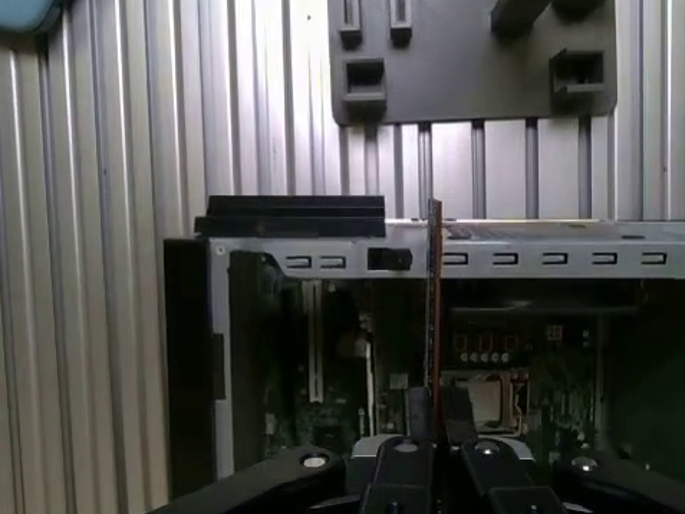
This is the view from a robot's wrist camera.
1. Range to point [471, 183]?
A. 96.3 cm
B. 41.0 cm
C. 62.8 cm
B
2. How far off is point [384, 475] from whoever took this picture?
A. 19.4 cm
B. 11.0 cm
B
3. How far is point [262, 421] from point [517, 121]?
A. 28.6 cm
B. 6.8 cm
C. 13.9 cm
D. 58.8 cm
A
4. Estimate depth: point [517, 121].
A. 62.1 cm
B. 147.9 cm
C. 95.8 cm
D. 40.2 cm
D
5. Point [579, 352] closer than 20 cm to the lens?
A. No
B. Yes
A
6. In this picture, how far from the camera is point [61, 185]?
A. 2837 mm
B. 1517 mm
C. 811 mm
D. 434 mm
D
